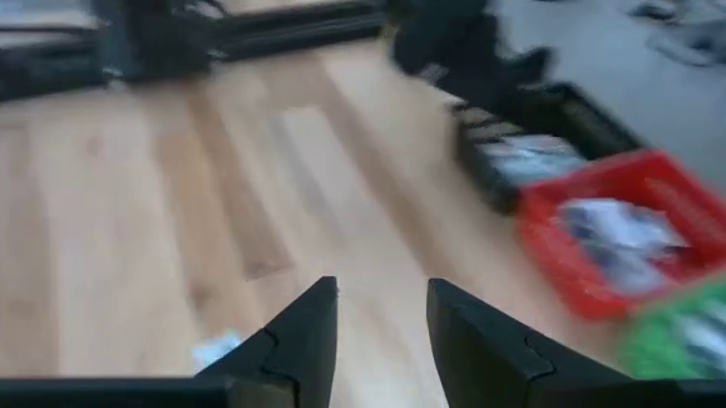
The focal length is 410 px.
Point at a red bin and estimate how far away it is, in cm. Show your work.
Location: (637, 177)
Opposite edges: (540, 267), (708, 190)
Apparent size = √((708 - 540)² + (267 - 190)²) = 185 px
Actual size ≈ 15.2 cm
Depth = focal length · actual size / apparent size = 410 · 15.2 / 185 = 33.7 cm
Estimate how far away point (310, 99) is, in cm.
45.6
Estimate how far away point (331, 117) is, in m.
0.44
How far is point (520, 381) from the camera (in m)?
0.06
